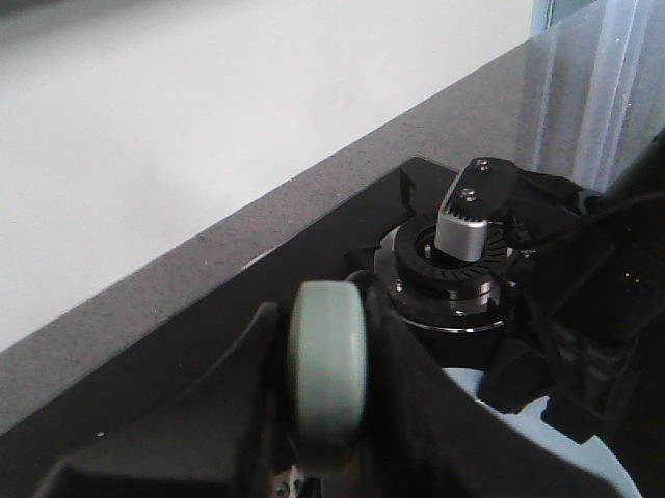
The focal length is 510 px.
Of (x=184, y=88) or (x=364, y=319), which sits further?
(x=184, y=88)

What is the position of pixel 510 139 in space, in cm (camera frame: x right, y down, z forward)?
(25.3, -12.4, 73.1)

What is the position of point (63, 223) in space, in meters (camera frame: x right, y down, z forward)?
(-0.267, -0.002, 0.509)

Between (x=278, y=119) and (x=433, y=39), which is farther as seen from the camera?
(x=433, y=39)

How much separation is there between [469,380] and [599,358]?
0.318ft

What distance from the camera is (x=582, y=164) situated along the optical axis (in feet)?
2.18

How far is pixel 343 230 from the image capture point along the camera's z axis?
60.6 centimetres

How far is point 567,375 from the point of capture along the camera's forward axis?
0.23 m

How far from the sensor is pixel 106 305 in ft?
1.81

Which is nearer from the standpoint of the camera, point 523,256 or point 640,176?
point 640,176

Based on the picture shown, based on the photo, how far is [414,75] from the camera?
2.603 feet

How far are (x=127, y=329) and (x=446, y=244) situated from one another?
0.38 m

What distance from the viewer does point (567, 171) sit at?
0.66 meters

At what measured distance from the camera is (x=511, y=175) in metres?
0.27

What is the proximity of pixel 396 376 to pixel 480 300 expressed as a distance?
410 millimetres

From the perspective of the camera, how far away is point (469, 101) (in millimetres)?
839

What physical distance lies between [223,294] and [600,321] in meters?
0.39

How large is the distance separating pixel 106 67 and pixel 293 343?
1.507 ft

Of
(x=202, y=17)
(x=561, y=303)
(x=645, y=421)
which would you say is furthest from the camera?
(x=202, y=17)

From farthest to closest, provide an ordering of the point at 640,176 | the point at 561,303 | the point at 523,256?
1. the point at 523,256
2. the point at 561,303
3. the point at 640,176

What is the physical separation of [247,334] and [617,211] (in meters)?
0.20

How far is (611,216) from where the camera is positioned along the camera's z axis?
0.769 ft

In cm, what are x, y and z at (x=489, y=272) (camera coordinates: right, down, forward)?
(14.6, 4.3, 47.7)
